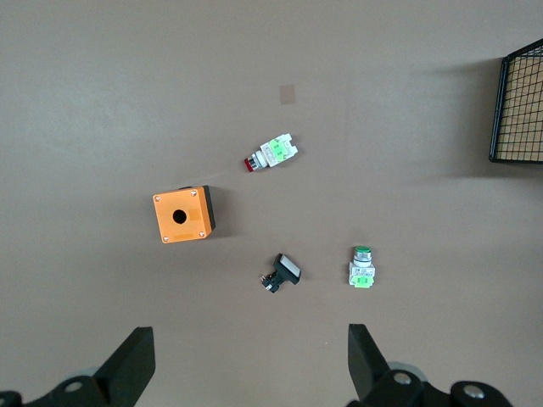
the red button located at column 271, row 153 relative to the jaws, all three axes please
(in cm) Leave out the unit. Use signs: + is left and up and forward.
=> [-0.6, 11.4, 35.5]
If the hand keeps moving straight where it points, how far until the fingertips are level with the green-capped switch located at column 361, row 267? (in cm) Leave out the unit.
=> 36.4
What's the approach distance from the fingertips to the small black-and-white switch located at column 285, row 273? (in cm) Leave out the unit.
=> 36.6
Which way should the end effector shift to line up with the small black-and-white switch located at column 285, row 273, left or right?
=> right
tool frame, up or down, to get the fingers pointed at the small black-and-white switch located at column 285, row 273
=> down
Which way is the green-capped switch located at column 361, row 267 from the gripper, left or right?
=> right
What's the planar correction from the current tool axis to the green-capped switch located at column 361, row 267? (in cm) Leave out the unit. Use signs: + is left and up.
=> [-15.0, -6.8]
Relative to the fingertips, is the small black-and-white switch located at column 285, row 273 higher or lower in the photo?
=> higher
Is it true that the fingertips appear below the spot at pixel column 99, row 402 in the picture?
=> no
